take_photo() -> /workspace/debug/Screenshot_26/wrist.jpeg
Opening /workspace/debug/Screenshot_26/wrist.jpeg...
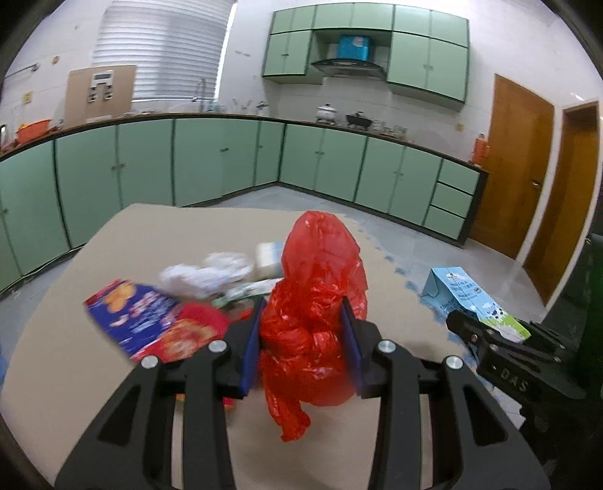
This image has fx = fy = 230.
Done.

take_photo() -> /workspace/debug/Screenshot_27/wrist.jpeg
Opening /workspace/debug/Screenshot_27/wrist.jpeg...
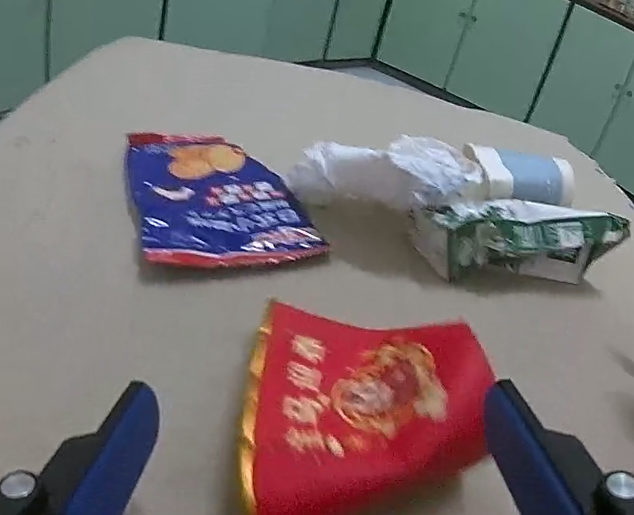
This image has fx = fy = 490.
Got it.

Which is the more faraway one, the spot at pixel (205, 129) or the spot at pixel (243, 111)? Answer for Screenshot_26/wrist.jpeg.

the spot at pixel (243, 111)

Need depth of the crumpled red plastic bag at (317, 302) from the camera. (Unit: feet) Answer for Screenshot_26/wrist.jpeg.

around 0.3ft

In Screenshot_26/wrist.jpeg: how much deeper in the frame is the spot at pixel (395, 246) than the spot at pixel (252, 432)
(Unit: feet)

around 5.1ft

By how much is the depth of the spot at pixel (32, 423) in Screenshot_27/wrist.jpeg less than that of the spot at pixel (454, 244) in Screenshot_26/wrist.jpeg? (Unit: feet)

5.8ft

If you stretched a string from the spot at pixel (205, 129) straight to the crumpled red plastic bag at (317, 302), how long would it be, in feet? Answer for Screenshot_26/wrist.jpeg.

around 6.1ft

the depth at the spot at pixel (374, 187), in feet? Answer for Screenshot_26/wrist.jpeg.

around 7.1ft

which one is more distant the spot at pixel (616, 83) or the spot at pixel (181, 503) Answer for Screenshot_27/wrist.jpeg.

the spot at pixel (616, 83)

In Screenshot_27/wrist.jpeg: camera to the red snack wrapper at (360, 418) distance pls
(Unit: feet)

around 0.5ft

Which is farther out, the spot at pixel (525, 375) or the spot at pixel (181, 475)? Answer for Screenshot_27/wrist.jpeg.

the spot at pixel (525, 375)

